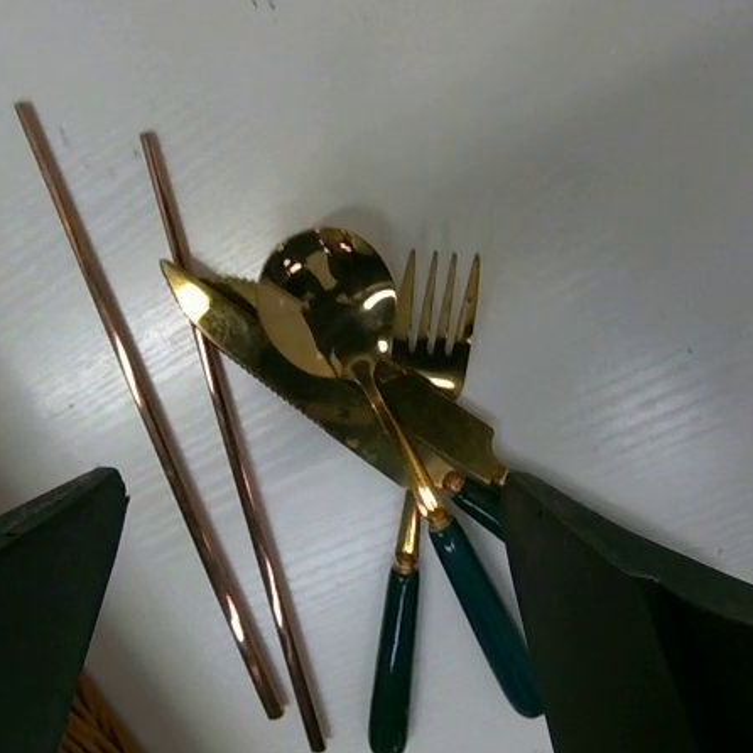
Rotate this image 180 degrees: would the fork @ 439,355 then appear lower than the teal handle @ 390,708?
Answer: yes
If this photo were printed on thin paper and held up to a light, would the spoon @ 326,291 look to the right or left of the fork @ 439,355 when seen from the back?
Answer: right
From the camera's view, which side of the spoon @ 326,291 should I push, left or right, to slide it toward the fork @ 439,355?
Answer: left
